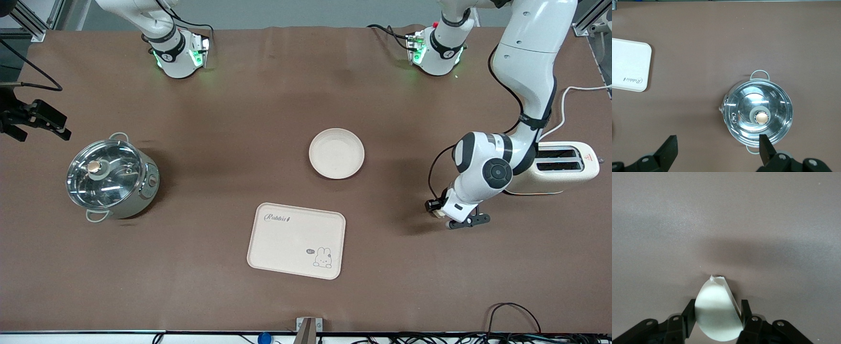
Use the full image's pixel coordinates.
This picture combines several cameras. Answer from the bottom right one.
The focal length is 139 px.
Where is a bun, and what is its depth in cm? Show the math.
Location: (717, 316)
Opposite edges: (696, 320), (735, 301)
Apparent size = √((735 - 696)² + (320 - 301)²) = 43 px
Physical size ≈ 4.4 cm
Depth = focal length × physical size / apparent size = 139 × 4.4 / 43 = 14.2 cm
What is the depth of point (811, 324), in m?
0.173
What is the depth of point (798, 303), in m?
0.168
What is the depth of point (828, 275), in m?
0.162
